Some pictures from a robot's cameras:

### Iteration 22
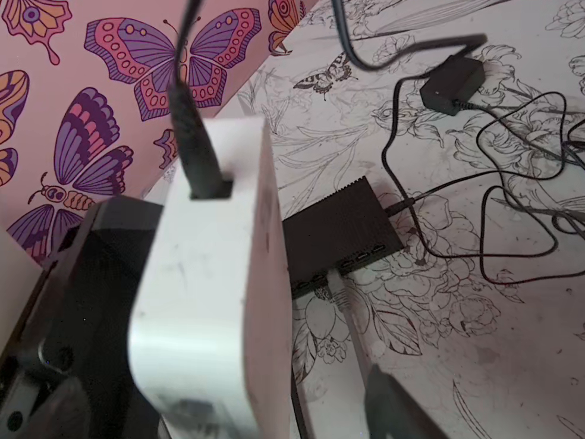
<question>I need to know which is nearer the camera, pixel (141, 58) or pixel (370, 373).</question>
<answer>Pixel (370, 373), I think.</answer>
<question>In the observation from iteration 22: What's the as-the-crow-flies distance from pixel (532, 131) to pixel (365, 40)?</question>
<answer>Looks like 0.241 m.</answer>

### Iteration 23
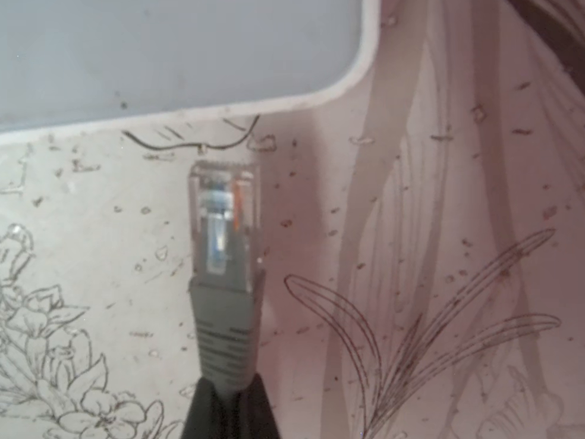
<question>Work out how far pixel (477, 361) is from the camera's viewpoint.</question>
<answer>I'd say 0.138 m.</answer>
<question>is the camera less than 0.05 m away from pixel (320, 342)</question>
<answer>No</answer>
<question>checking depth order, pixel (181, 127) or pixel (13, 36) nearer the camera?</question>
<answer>Pixel (13, 36) is closest.</answer>
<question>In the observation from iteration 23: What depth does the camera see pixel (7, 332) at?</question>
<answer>Estimated at 0.096 m.</answer>
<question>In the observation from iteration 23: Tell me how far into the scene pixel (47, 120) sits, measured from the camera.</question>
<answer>It's 0.071 m away.</answer>
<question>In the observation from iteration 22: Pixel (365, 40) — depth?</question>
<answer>Roughly 0.535 m from the viewpoint.</answer>
